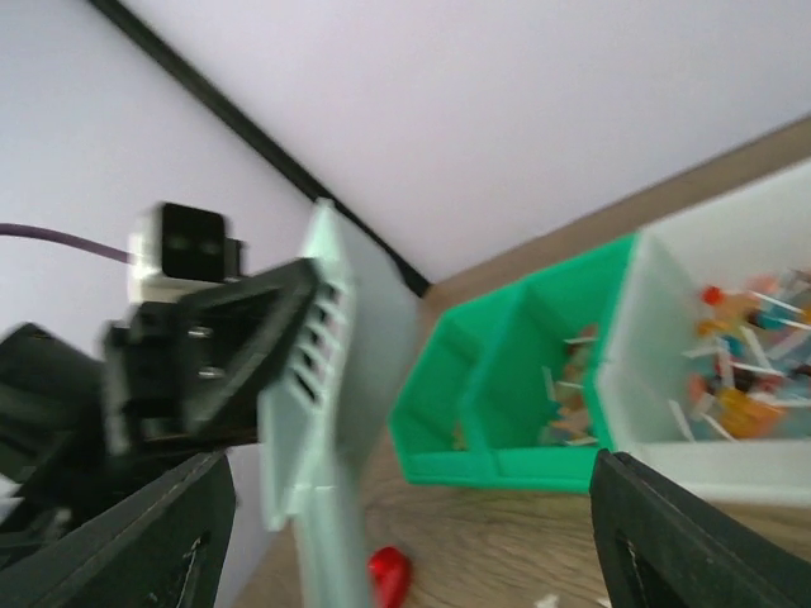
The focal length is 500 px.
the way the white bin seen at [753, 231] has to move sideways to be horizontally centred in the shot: left.
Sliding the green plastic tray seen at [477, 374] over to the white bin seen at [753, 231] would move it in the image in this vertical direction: up.
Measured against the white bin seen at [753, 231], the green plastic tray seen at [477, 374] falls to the left in the image.
